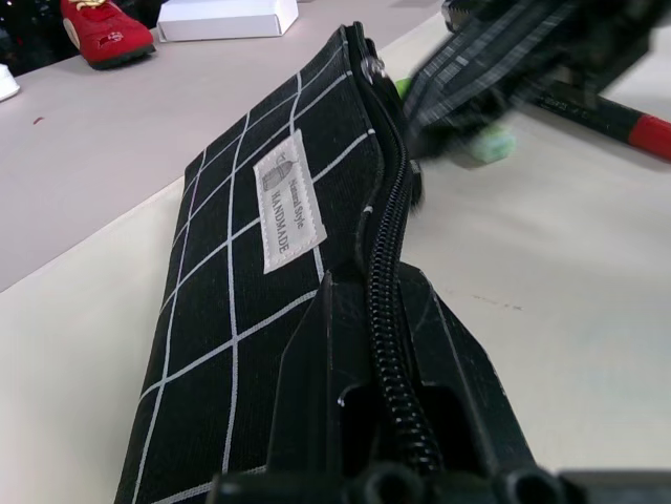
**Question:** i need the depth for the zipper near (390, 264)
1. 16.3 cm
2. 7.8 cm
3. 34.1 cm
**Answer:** 2

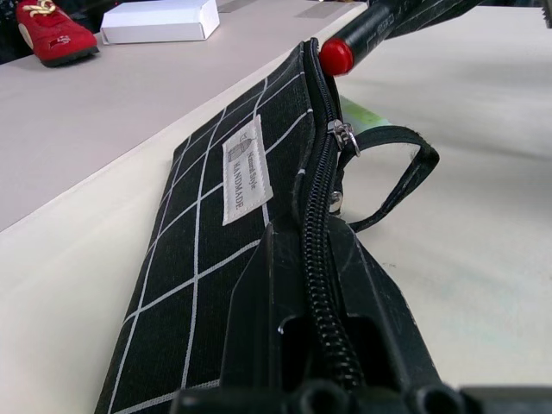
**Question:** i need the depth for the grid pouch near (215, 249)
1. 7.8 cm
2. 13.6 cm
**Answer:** 2

